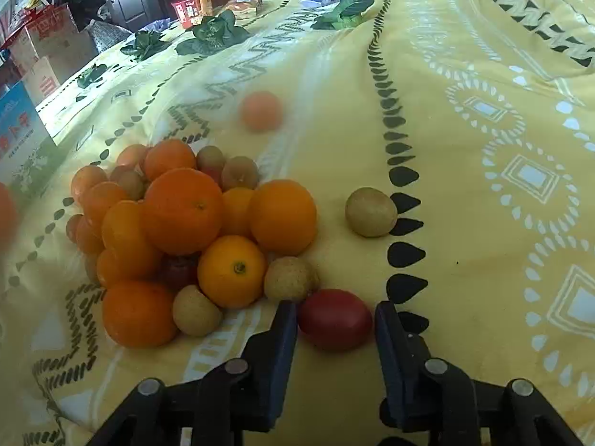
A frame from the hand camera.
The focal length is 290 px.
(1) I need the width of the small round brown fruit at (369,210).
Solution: Approximately 2.6 cm
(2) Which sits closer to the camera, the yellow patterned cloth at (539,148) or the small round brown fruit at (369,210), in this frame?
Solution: The small round brown fruit
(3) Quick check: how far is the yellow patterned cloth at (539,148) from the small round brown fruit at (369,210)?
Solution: Approximately 16.0 cm
